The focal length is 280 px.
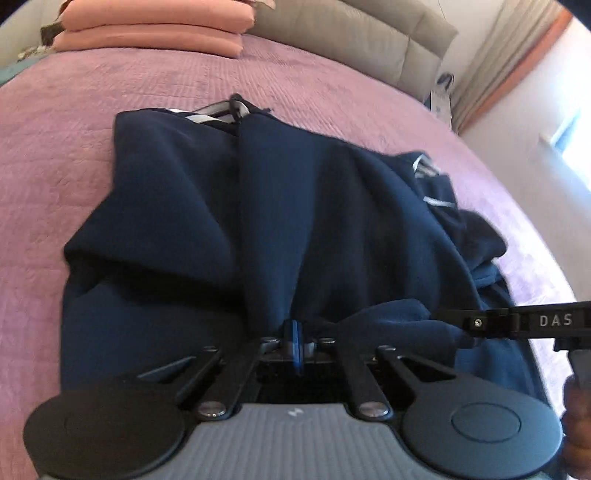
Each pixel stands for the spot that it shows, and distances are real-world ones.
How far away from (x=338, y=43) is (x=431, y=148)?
859 millimetres

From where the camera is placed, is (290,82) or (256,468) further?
(290,82)

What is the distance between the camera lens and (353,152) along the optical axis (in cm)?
27.3

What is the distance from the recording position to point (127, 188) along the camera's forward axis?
15.8 cm

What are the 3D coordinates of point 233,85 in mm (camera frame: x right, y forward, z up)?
(-120, 442, 341)

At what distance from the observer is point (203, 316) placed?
0.532ft

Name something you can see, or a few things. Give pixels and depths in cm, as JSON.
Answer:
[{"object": "purple ribbed bedspread", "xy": [111, 111], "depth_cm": 26.6}, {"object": "grey padded headboard", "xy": [351, 33], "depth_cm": 100.5}]

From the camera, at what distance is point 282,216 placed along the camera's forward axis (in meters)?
0.19

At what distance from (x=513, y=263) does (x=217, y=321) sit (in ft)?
1.86

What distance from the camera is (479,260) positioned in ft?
1.02

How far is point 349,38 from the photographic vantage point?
1.02 metres

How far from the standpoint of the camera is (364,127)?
52.4 cm

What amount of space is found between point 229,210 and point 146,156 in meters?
0.08

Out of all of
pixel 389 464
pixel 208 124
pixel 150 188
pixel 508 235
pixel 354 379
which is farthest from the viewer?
pixel 508 235

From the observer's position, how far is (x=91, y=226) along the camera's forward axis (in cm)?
14.2

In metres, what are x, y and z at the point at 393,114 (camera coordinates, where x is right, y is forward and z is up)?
(0.311, 0.754, 0.476)

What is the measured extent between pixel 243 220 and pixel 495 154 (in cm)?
201.8

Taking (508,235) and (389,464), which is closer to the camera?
(389,464)
